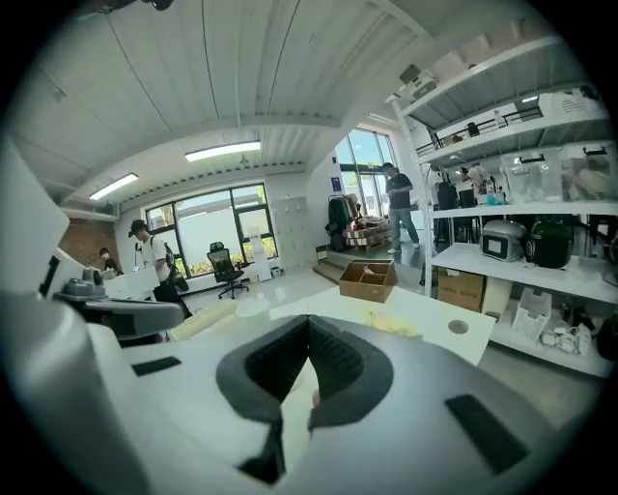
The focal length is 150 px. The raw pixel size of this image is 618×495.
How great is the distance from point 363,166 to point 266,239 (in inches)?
167.78

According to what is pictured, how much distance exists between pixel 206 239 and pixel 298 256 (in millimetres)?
2471

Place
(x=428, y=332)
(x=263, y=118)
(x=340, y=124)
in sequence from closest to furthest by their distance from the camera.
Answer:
(x=428, y=332) < (x=263, y=118) < (x=340, y=124)

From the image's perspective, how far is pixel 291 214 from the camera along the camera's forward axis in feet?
11.229

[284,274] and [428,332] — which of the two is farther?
[284,274]

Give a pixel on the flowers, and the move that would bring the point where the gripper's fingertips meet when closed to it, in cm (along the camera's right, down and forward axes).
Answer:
(392,325), offset (17.4, 10.6, 13.8)

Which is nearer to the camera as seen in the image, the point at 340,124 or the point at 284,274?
the point at 340,124

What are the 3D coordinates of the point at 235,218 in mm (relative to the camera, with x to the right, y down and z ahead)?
(-1905, -688, 3538)

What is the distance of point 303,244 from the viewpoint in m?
3.569

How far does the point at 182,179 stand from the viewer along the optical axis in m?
2.686

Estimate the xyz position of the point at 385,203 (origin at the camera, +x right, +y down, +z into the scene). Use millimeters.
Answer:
(2993, -1616, 5125)

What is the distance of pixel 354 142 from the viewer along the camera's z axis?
465.8 cm

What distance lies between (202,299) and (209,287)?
50.0 centimetres

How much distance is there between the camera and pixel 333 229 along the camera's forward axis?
3831 millimetres

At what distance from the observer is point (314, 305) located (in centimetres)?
57.9

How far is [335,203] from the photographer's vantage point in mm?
3768

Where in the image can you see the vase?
(254, 305)

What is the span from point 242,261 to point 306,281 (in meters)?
1.889

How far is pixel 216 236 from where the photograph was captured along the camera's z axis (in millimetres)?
3428
